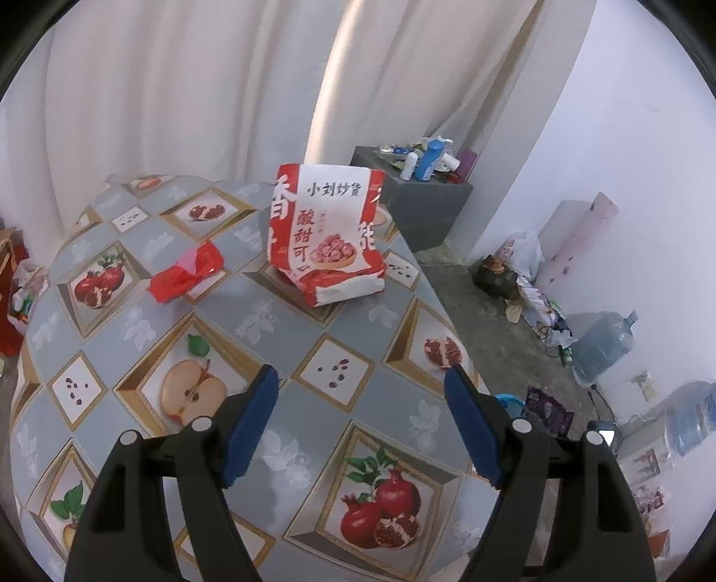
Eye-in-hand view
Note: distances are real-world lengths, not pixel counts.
range the point at (445, 105) to the point at (588, 304): 133.4 centimeters.
estimated 3D distance, the point at (531, 291) to the point at (435, 346): 123.8 centimeters.
camera-to-point at (280, 343) distance: 28.2 centimeters.
